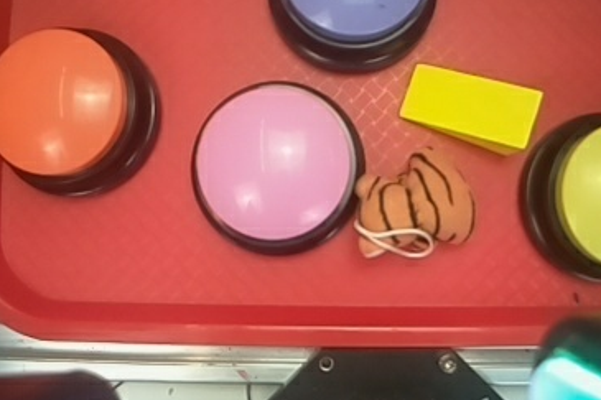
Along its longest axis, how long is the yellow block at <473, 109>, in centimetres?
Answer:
I'd guess 6.7 centimetres.
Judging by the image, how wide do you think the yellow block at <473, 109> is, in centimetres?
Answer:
3.3 centimetres or so.
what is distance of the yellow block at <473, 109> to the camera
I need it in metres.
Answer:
0.279 metres.
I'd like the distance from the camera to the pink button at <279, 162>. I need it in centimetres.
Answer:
I'd estimate 26.1 centimetres.
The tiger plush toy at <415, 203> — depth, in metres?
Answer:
0.259 metres from the camera.
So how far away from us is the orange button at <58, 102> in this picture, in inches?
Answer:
10.5 inches from the camera.
